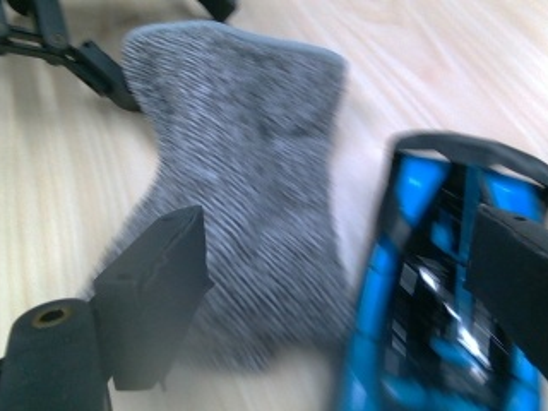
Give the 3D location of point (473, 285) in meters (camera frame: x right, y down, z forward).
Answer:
(0.049, 0.020, 0.087)

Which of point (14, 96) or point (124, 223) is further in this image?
point (14, 96)

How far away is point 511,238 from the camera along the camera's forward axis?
0.242 ft

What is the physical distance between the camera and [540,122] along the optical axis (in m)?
0.190

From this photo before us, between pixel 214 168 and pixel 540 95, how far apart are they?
0.614 ft

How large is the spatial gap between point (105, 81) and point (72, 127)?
36mm

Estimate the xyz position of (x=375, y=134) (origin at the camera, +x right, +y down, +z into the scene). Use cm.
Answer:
(5.5, -3.8, 19.5)

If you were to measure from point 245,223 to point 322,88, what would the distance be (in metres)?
0.079

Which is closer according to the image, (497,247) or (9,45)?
(497,247)

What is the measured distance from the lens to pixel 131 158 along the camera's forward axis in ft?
0.659

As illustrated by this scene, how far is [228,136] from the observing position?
16.6cm

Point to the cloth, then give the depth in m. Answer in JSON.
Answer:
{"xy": [240, 146], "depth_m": 0.166}

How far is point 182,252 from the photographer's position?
80mm

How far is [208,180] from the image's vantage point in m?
0.159

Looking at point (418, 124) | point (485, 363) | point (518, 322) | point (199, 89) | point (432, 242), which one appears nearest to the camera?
point (518, 322)

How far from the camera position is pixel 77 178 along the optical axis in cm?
19.8

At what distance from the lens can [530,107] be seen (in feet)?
0.641
